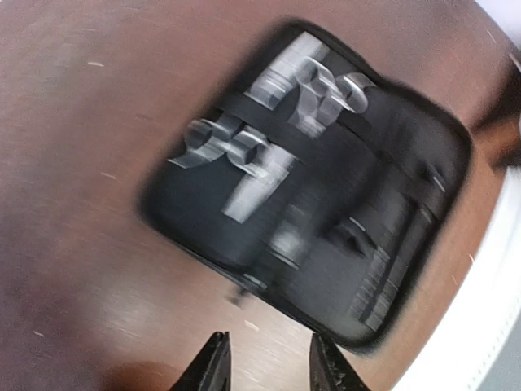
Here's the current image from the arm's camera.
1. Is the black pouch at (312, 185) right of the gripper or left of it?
right
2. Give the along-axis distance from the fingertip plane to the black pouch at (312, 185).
5in
